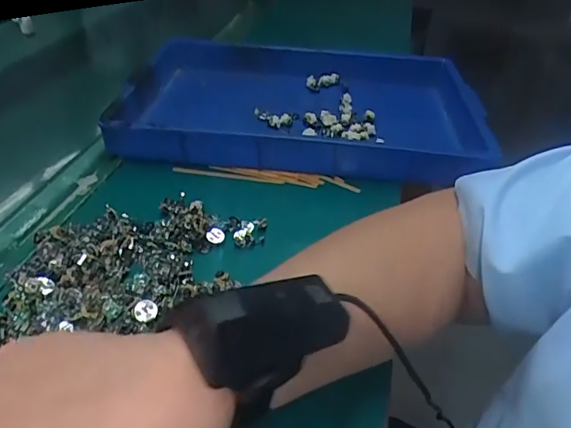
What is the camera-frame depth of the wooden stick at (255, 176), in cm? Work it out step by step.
Opposite edges: (172, 167), (357, 187)
Actual size across the line of sight ≈ 19.9 cm
Apparent size = sqrt((357 - 172)^2 + (187 - 167)^2) = 186 px
Focal length ≈ 490 px
Distance = focal length * actual size / apparent size = 490 * 19.9 / 186 = 52.4 cm
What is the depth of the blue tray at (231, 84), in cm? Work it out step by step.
Opposite edges: (101, 115), (501, 149)
Actual size across the line of sight ≈ 50.8 cm
Apparent size = sqrt((501 - 101)^2 + (149 - 115)^2) = 401 px
Distance = focal length * actual size / apparent size = 490 * 50.8 / 401 = 62.1 cm
